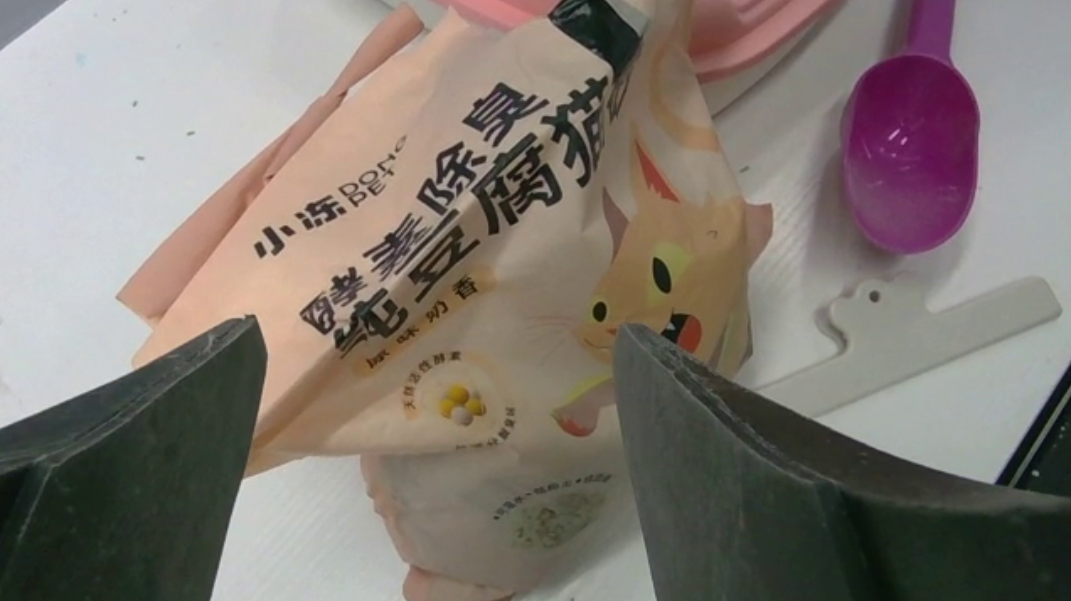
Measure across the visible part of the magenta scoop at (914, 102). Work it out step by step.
True span ≈ 6.2 cm
Endpoints: (847, 102), (975, 102)
Span in the image = 975 - 847 = 128 px
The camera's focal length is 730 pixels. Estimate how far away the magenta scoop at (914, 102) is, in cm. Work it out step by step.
Depth = focal length * true span / span in the image = 730 * 6.2 / 128 = 35.4 cm
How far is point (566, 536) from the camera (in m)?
0.278
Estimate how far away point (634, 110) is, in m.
0.261
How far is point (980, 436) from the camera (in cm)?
31.3
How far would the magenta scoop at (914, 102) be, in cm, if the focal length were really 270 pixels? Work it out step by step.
Depth = focal length * true span / span in the image = 270 * 6.2 / 128 = 13.1 cm
